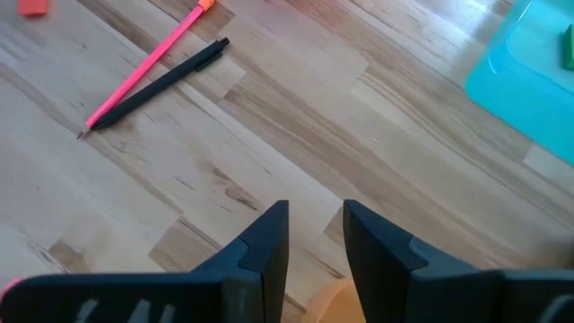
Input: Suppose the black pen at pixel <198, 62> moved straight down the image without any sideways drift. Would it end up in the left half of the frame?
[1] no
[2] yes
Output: [2] yes
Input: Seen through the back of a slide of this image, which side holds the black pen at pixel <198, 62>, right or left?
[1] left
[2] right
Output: [2] right
